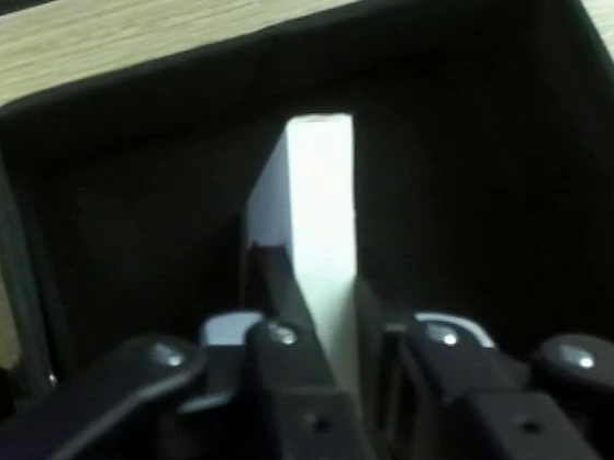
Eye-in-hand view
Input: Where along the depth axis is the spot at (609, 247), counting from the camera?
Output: Approx. 245 millimeters
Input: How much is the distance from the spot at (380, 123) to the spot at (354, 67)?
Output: Approx. 25 millimeters
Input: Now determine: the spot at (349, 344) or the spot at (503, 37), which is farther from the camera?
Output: The spot at (503, 37)
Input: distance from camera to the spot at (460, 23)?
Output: Approx. 248 millimeters
